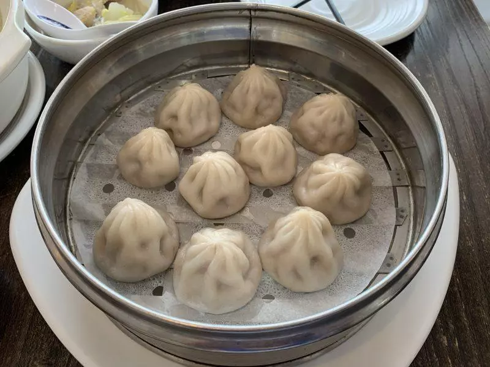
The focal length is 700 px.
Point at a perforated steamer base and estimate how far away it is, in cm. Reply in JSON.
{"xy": [263, 206], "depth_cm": 47.5}
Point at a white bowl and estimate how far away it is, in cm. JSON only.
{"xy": [62, 45], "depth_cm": 53.5}
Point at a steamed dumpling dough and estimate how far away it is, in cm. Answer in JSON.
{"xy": [217, 271], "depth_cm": 43.1}
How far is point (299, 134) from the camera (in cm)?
50.2
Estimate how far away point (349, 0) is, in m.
0.650
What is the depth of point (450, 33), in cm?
61.8
